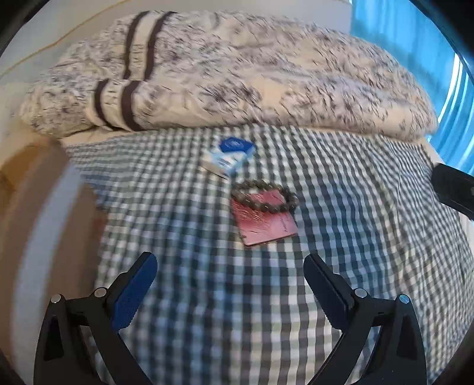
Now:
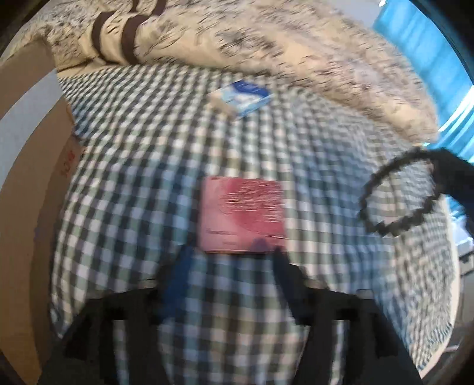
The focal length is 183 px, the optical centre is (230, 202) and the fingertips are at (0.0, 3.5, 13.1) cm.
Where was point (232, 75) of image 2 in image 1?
[220, 130]
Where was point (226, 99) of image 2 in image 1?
[215, 161]
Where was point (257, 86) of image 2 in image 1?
[242, 139]
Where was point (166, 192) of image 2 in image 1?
[175, 249]
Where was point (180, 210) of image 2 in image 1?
[187, 262]
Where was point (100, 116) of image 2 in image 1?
[116, 186]
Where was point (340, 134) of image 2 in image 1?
[326, 166]
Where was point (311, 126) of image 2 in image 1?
[296, 166]
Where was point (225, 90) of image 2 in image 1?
[214, 151]
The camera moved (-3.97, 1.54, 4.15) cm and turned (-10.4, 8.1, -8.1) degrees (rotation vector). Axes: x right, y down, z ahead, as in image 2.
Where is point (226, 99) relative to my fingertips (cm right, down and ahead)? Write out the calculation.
Match in image 1: (215, 161)
Lens distortion: noticeable, but triangulation still works here
Without the rotation = (215, 161) rotated by (10.4, -8.1, 8.1) degrees = (196, 119)
Disparity in x = 196 - 226 = -30 px
Pixels from centre = 196 - 230 = -34 px
Depth = (focal length * move right - pixels from centre * move ahead) / disparity = (183 * (-3.97) - (-34) * 4.15) / (-30) = (-726.51 - (-141.1)) / (-30) = -585.41 / (-30) = 19.5 cm
Right of the camera ≈ -0.4 cm
Down from the camera ≈ -12.4 cm
From the fingertips = (right, down, depth) - fingertips = (-0.4, -12.4, 19.5) - (0.0, 3.5, 13.1) = (-0.4, -15.9, 6.4) cm
Between the fingers? no
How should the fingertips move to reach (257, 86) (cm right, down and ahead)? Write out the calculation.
Match in image 1: (242, 139)
Lens distortion: too large to triangulate
Depth by eye ≈ 21.4 cm
Right of the camera ≈ 3.7 cm
Down from the camera ≈ -16.1 cm
From the fingertips = (right, down, depth) - fingertips = (3.7, -16.1, 21.4) - (0.0, 3.5, 13.1) = (3.7, -19.6, 8.3) cm
Between the fingers? no
